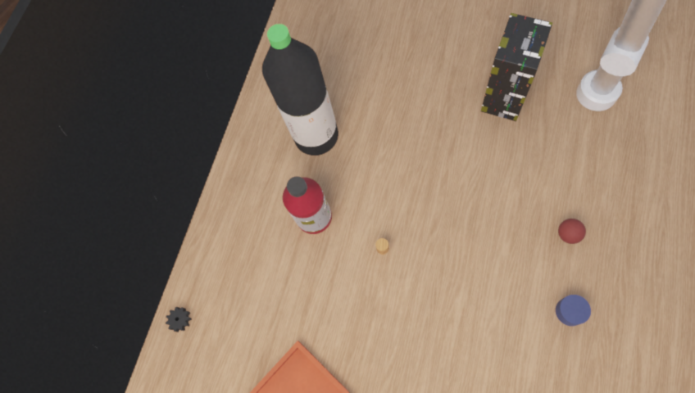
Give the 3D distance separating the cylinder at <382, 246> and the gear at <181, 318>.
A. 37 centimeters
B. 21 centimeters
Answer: A.
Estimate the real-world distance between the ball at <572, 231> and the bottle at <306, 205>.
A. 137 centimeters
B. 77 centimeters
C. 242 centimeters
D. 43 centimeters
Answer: D.
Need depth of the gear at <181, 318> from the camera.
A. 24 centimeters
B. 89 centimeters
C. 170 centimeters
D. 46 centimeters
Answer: B.
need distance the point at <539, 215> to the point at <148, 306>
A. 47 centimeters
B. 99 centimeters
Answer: B.
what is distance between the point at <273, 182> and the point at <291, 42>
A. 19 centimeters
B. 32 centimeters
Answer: B.
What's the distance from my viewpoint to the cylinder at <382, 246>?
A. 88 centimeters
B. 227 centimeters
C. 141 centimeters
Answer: A.
